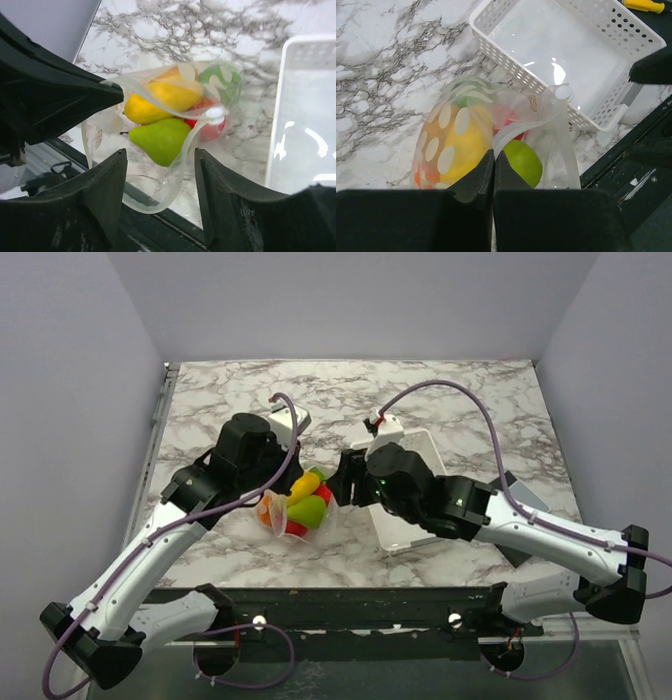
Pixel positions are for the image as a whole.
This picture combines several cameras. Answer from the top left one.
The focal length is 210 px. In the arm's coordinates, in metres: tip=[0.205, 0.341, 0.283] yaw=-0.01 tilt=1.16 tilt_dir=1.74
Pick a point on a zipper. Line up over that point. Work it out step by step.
Zipper: pixel (157, 202)
Where the gripper would land: (221, 169)
Offset right in the image ≈ -0.133 m
Offset up in the image ≈ -0.061 m
Image right, in the arm's axes = (cos(yaw), sin(yaw)) = (cos(-0.01), sin(-0.01)) = (1.000, -0.010)
Image up, in the arm's axes = (-sin(yaw), cos(yaw)) = (0.010, 1.000)
Move = offset right · image right + offset up · image up = -0.133 · (1.000, -0.010) + (-0.061) · (0.010, 1.000) = (-0.134, -0.060) m
Target = tip + move = (0.205, 0.341) + (-0.134, -0.060) = (0.071, 0.281) m
Length of the move = √((-0.134)² + (-0.060)²) = 0.147 m
Lined up before moving (within 0.02 m)? 0.147 ≥ 0.02, so no
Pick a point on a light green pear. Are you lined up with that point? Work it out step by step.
Light green pear: pixel (161, 139)
Where the gripper would land: (221, 169)
Offset right in the image ≈ -0.048 m
Offset up in the image ≈ 0.035 m
Image right, in the arm's axes = (cos(yaw), sin(yaw)) = (cos(-0.01), sin(-0.01)) = (1.000, -0.010)
Image up, in the arm's axes = (-sin(yaw), cos(yaw)) = (0.010, 1.000)
Move = offset right · image right + offset up · image up = -0.048 · (1.000, -0.010) + 0.035 · (0.010, 1.000) = (-0.048, 0.035) m
Target = tip + move = (0.205, 0.341) + (-0.048, 0.035) = (0.157, 0.376) m
Length of the move = √((-0.048)² + 0.035²) = 0.059 m
Lined up (within 0.02 m)? 0.059 ≥ 0.02, so no
